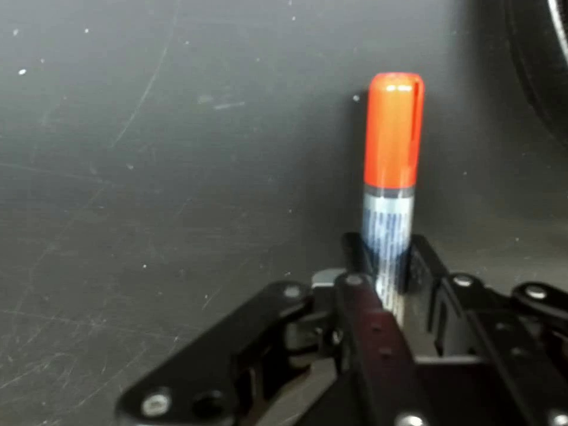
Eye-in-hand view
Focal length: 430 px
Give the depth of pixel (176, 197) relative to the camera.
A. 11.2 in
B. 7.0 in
B
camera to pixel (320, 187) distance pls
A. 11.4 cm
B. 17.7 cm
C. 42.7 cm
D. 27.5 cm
B
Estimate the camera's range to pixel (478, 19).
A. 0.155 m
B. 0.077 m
A
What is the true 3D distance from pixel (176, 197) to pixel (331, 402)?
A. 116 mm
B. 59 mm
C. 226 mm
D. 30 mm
A
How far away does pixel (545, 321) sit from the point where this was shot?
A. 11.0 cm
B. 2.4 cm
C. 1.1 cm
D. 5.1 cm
A
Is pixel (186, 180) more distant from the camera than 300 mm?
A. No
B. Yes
A
